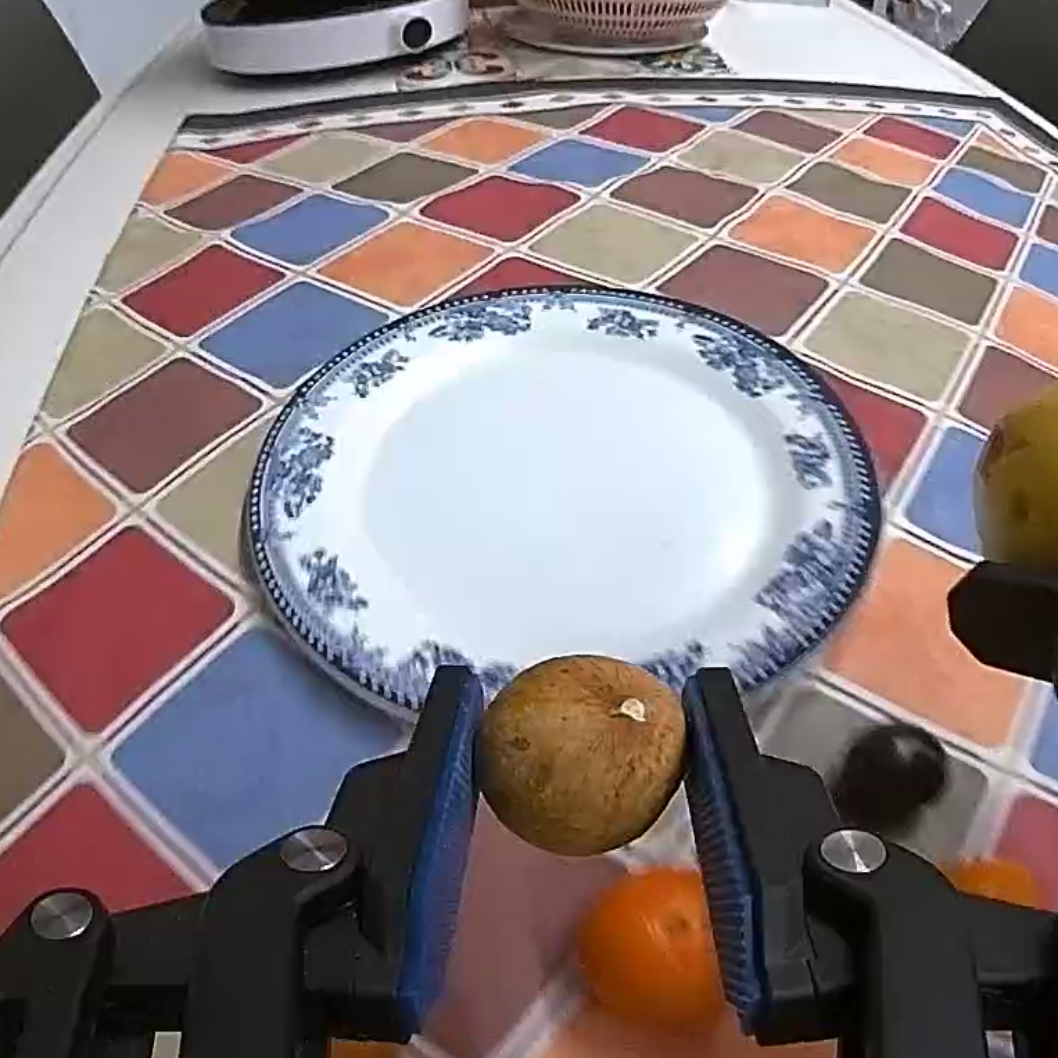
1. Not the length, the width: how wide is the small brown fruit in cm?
2.6
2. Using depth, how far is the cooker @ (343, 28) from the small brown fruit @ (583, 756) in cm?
66.2
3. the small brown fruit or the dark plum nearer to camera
small brown fruit
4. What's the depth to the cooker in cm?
59.7
